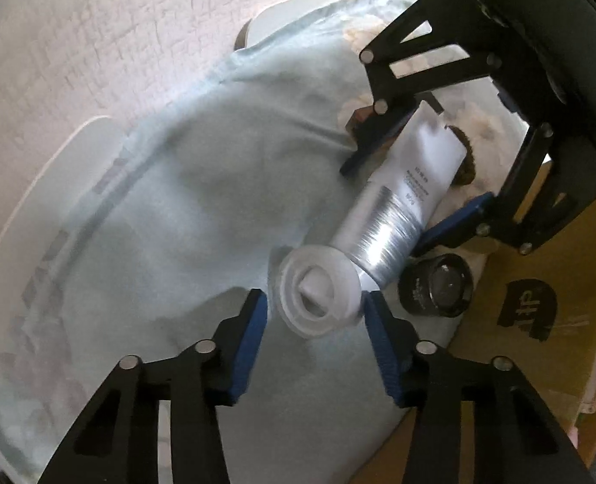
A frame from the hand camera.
I'm trying to tell which is farther from the camera, point (417, 197) or point (193, 418). Reply in plain English.
Answer: In terms of distance to the camera, between point (417, 197) and point (193, 418) the larger belongs to point (417, 197).
What's the depth to point (347, 243), in mm? Reply in plain English.
Answer: Looking through the camera, point (347, 243) is about 122mm away.
Estimate how far from the lens point (334, 317) is. [mm] Reply in plain English.
Answer: Seen from the camera, point (334, 317) lies at a depth of 114mm.
How much distance separates the camera from point (295, 433), in mm? Reply in plain English.
Answer: Point (295, 433) lies at roughly 115mm from the camera.
